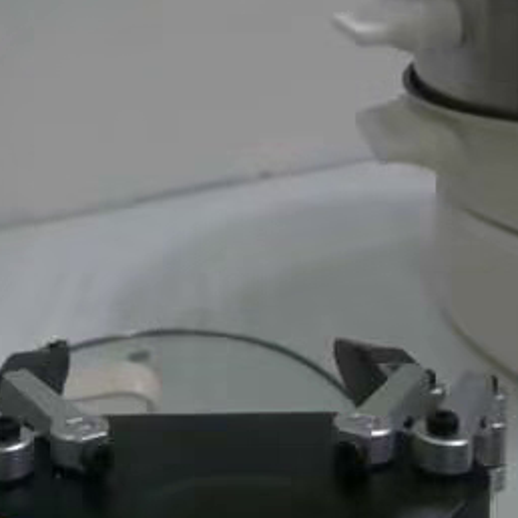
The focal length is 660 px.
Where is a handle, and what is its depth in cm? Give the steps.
Pixel: (410, 137)
Endpoints: (394, 161), (423, 111)
Size in pixels = sqrt((423 - 394)^2 + (161 - 111)^2) = 58 px
Actual size: about 3.0 cm
Distance = focal length * actual size / size in pixels = 660 * 3.0 / 58 = 34.1 cm
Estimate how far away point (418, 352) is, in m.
0.384
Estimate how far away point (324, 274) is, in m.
0.495
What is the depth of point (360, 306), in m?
0.443
